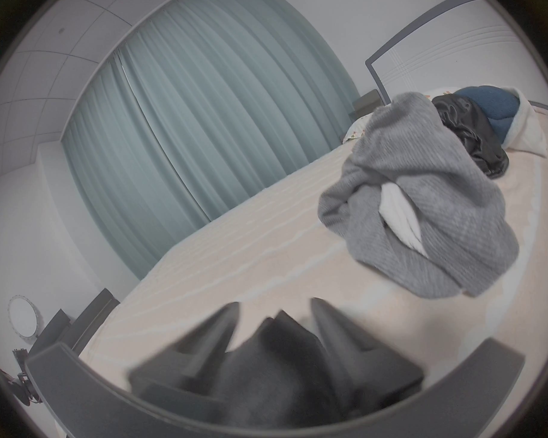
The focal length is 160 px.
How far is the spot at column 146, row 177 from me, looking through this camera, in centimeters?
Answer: Roughly 122.3 cm
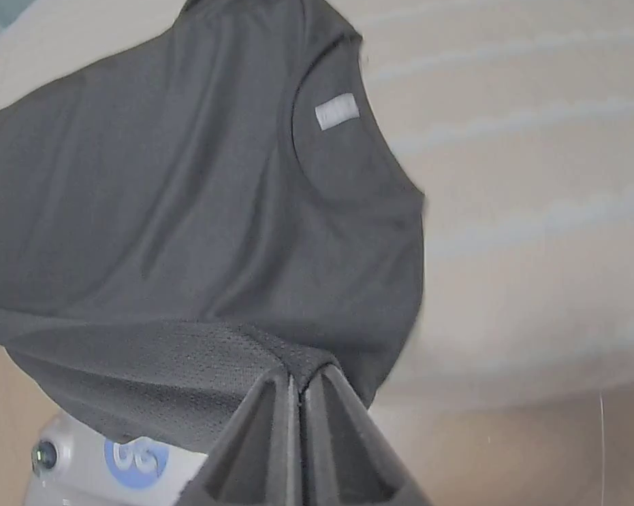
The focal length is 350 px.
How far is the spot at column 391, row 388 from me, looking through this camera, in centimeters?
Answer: Roughly 21.8 cm
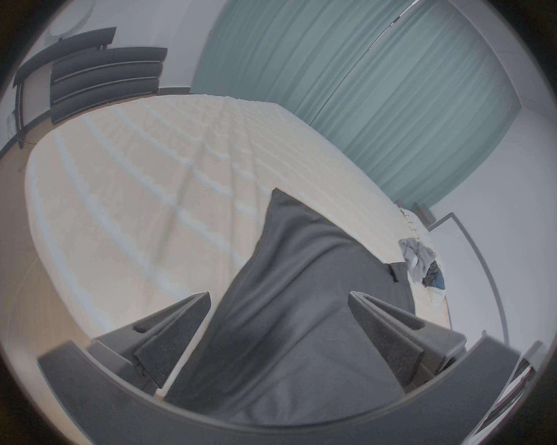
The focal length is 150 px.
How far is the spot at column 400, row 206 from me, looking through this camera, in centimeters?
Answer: Roughly 142.1 cm
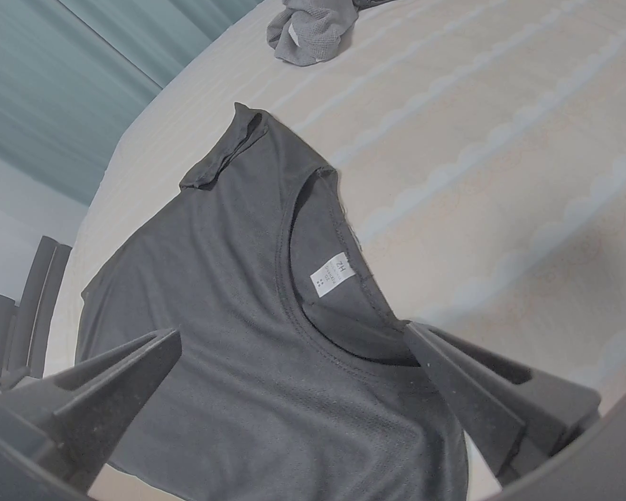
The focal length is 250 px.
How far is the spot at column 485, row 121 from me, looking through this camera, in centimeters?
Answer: Roughly 15.5 cm
